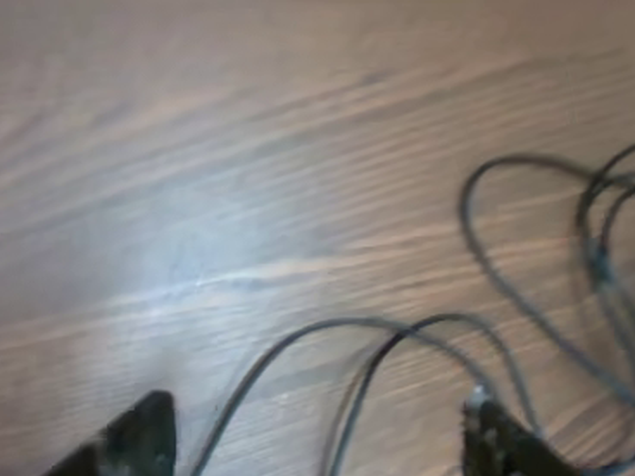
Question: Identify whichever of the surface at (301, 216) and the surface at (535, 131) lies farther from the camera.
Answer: the surface at (535, 131)

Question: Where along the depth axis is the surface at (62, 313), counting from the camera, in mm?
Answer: 323mm

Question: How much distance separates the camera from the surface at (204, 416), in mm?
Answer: 339mm

